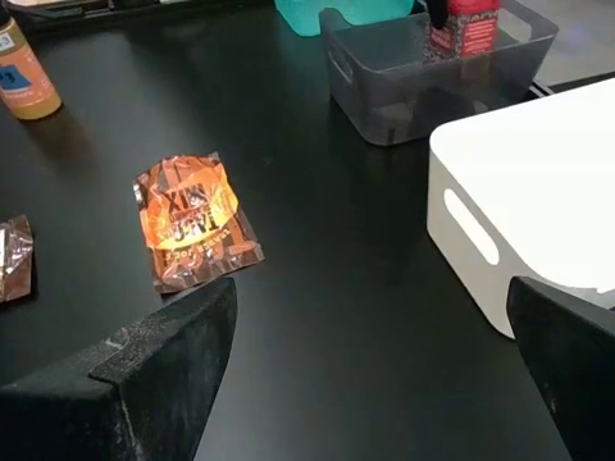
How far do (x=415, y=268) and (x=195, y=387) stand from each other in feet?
0.78

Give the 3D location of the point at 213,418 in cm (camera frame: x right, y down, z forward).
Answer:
(-5.4, 10.8, 24.6)

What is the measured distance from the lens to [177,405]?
0.08m

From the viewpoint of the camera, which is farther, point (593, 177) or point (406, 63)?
point (406, 63)

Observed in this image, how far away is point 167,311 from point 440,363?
0.21m

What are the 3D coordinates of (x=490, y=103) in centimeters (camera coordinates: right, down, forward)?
(17.5, -12.2, 38.4)

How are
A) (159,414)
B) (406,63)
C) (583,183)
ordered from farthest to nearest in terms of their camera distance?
(406,63), (583,183), (159,414)

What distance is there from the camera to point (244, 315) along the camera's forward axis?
287 mm

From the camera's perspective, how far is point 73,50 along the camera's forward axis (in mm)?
553

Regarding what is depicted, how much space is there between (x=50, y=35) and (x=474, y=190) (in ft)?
2.00

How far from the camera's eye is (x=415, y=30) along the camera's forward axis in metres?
0.45

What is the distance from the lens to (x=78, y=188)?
1.250 feet

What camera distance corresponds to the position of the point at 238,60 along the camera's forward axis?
51.0 cm

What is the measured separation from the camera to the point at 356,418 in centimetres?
23.8

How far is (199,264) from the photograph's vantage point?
12.29 inches

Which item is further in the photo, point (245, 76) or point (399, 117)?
point (245, 76)

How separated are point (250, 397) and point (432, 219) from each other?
17.2cm

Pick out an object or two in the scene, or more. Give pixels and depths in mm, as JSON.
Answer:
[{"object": "bin", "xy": [463, 27], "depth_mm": 362}]
